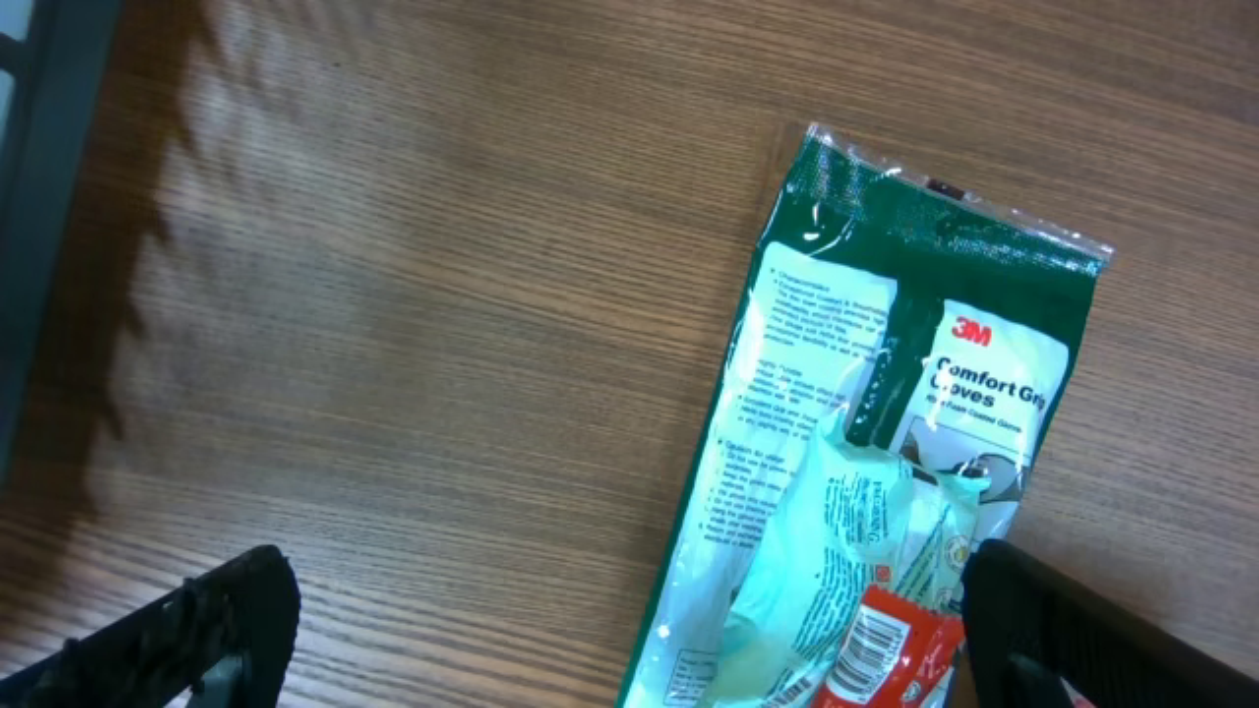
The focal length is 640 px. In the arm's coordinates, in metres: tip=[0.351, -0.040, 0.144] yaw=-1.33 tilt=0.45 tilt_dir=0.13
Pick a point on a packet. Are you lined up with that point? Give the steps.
Packet: pixel (886, 252)
Where the gripper would land: (606, 439)
Error right in the image ≈ 0.106 m
Error up in the image ≈ 0.073 m
Image right, in the arm's axes = (cos(yaw), sin(yaw)) = (cos(-1.33), sin(-1.33)) = (0.238, -0.971)
Image up, in the arm's axes = (-sin(yaw), cos(yaw)) = (0.971, 0.238)
Move = error right × image right + error up × image up = 0.106 × (0.238, -0.971) + 0.073 × (0.971, 0.238) = (0.096, -0.086) m
Goal = tip + move = (0.351, -0.040) + (0.096, -0.086) = (0.447, -0.126) m
Distance to move = √(0.096² + (-0.086)²) = 0.129 m
Lined up (within 0.02 m)? 0.129 ≥ 0.02, so no
